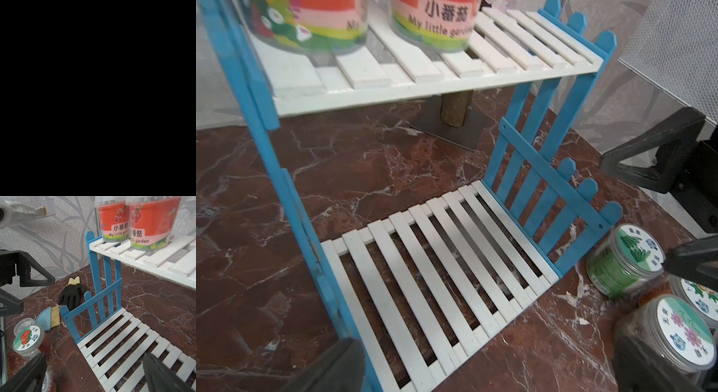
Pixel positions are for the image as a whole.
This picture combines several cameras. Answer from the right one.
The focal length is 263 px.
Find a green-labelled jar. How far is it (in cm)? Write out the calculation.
Pixel: (621, 261)
Edges: (593, 284), (653, 238)
Size in the image = √((653 - 593)² + (284 - 238)²) = 76 px
Real size ≈ 11.5 cm
Depth = focal length · real size / size in the image = 263 · 11.5 / 76 = 39.8 cm
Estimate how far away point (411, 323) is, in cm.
32.4
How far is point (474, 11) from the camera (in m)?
0.16
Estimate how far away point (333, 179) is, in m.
0.42
